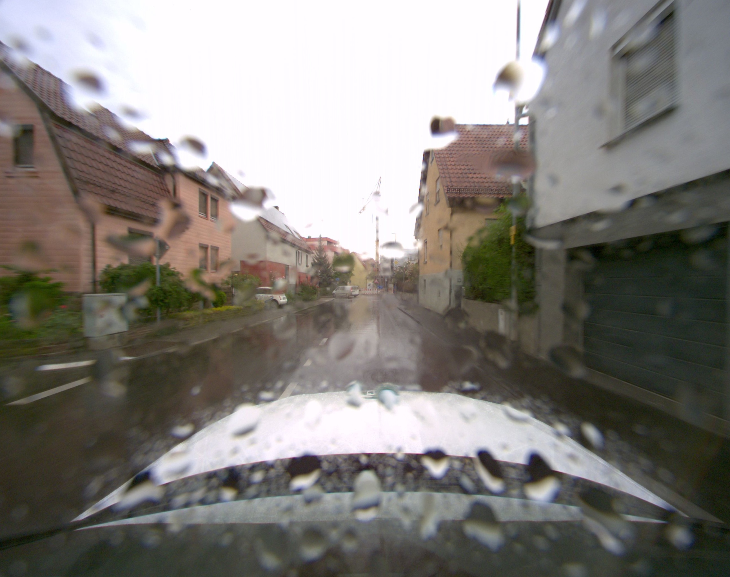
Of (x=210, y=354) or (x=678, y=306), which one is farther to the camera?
(x=210, y=354)

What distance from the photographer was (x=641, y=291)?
3852 millimetres

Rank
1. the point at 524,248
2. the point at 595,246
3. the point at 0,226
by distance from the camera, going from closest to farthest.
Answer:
the point at 595,246 < the point at 524,248 < the point at 0,226

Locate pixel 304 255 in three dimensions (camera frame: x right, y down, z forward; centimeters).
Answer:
(-843, -396, 3515)

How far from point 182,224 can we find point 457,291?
41.4ft

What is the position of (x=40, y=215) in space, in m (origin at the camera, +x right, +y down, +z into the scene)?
(-10.14, -2.15, 8.42)

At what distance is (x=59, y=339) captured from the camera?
231 inches

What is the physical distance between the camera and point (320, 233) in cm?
5585

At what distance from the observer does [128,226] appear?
9980 millimetres

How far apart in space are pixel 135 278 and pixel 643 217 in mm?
11272

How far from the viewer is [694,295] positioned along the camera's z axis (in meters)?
3.22

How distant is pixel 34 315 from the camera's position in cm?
653

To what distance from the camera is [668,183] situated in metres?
3.07

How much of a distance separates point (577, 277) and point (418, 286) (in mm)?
14656

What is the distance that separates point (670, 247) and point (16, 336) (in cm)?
1162

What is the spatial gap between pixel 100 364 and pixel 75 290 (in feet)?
16.0

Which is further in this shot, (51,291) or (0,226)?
(0,226)

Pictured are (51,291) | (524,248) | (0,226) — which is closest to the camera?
(524,248)

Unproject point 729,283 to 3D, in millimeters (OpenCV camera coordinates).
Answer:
(3445, -29, 2623)

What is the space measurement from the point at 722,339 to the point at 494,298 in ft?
16.0

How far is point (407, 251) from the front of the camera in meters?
48.8

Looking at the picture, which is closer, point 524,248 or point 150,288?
point 524,248

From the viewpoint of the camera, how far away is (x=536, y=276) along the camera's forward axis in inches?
221
